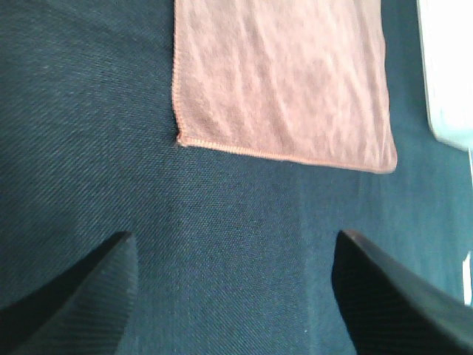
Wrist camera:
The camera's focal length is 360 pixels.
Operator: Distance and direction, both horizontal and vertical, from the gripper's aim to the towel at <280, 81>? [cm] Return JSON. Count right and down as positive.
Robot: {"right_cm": 4.2, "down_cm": -2.5}
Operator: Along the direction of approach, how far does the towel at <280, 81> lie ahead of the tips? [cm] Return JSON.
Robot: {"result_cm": 21.8}
